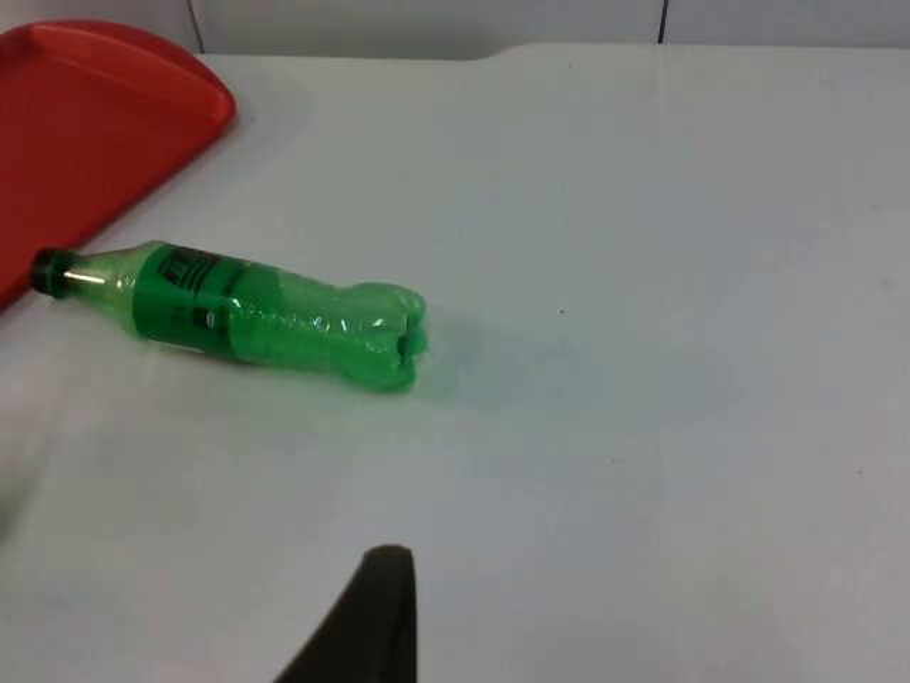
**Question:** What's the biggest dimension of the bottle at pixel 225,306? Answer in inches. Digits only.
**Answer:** 9.3

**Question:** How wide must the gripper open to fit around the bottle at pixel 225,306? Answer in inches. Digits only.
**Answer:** 2.1

